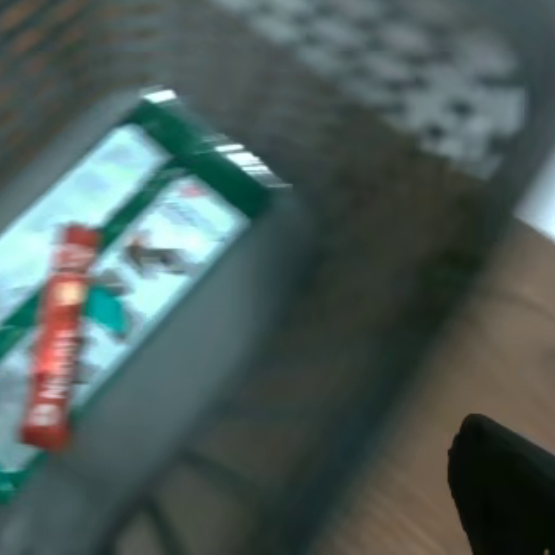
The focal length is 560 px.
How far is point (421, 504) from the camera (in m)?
0.417
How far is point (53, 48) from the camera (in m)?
0.386
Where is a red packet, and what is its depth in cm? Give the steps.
Position in the image: (45, 429)
Opposite edges: (42, 446), (76, 226)
Size in the image = sqrt((76 - 42)^2 + (446 - 226)^2) = 223 px
Real size ≈ 16.0 cm
Depth = focal length * real size / size in the image = 560 * 16.0 / 223 = 40.2 cm
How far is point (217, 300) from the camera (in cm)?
42.2
